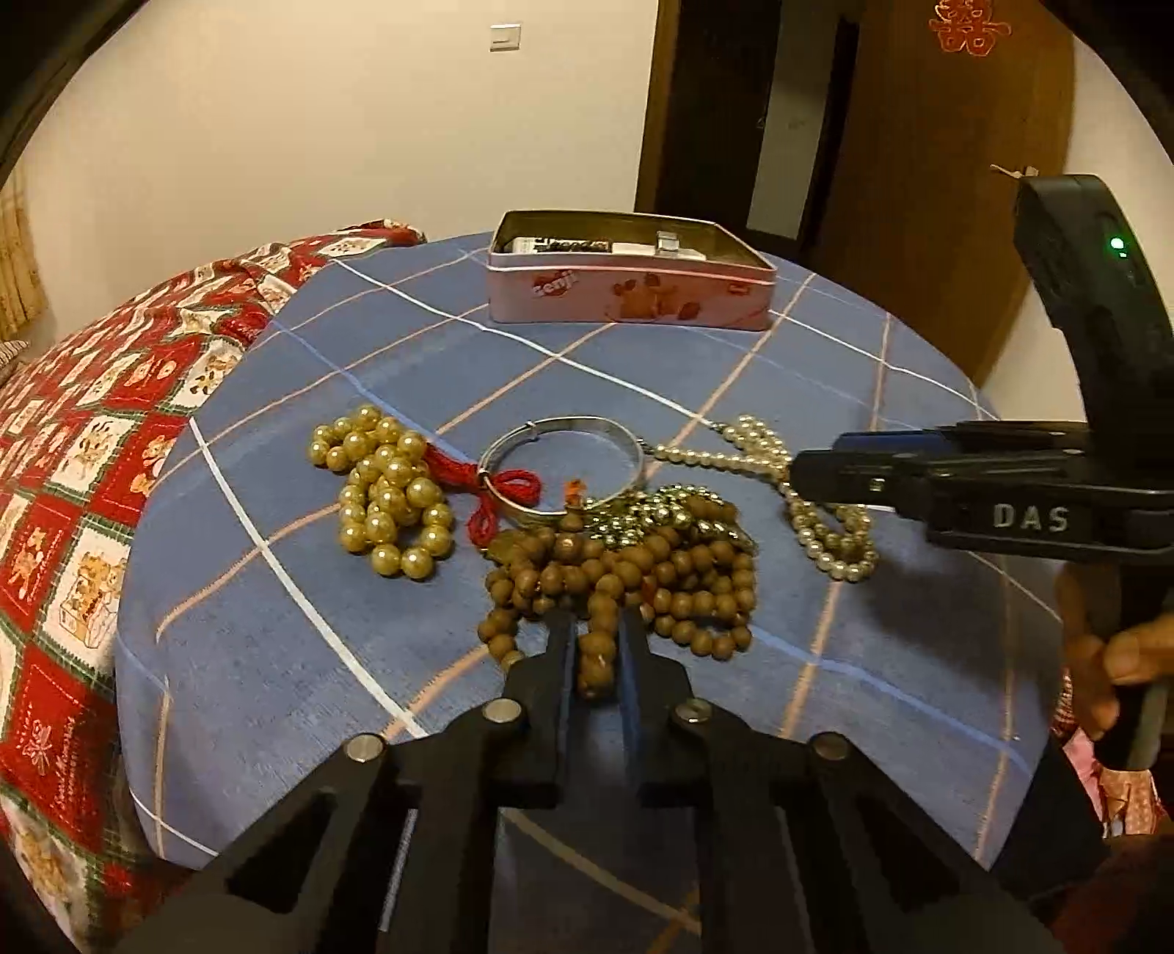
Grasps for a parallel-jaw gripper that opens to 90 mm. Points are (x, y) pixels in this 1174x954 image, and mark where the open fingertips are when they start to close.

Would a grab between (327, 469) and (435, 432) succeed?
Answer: Yes

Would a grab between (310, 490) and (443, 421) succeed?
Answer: Yes

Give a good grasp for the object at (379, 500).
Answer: [[344, 494], [434, 443]]

